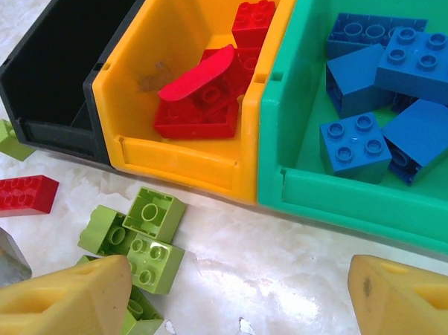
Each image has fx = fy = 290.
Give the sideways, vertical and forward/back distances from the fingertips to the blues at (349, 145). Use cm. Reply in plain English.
6.4 cm right, 0.7 cm up and 8.5 cm forward.
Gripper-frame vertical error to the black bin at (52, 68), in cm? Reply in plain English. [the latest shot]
Approximately 3.1 cm up.
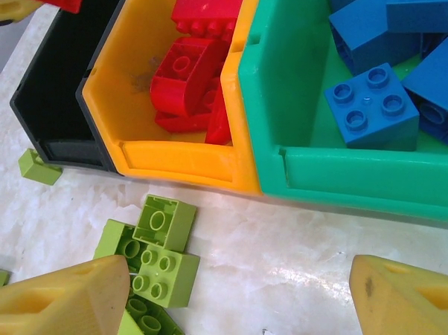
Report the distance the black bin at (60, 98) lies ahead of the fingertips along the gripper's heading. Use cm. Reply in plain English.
21.5 cm from the fingertips.
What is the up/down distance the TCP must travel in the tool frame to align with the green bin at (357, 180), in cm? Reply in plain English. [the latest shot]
Go 1.1 cm up.
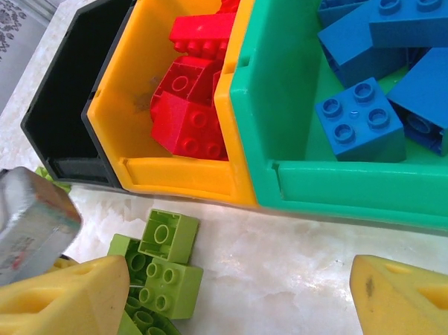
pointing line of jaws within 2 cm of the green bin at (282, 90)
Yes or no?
no
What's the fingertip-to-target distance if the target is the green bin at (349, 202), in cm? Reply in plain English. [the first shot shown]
I'd put it at 8.6 cm.
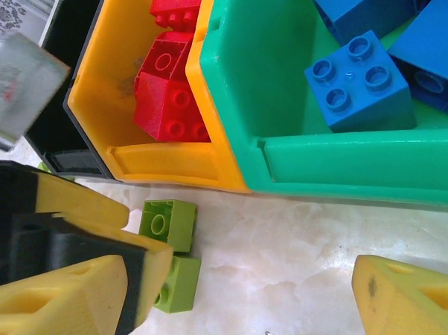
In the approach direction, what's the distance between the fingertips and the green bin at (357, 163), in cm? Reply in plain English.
That'd be 2.6 cm.
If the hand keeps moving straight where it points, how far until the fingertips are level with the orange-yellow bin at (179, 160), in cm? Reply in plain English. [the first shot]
Approx. 11.0 cm.
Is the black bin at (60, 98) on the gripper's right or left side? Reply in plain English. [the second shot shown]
The black bin at (60, 98)? left.
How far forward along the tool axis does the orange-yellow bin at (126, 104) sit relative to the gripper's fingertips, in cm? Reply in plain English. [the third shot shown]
Around 14.6 cm to go.
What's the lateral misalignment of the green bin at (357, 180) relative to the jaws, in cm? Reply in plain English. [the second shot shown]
Probably 5.0 cm right.
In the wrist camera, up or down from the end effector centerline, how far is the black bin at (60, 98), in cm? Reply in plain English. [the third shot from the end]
The black bin at (60, 98) is 0.3 cm up.
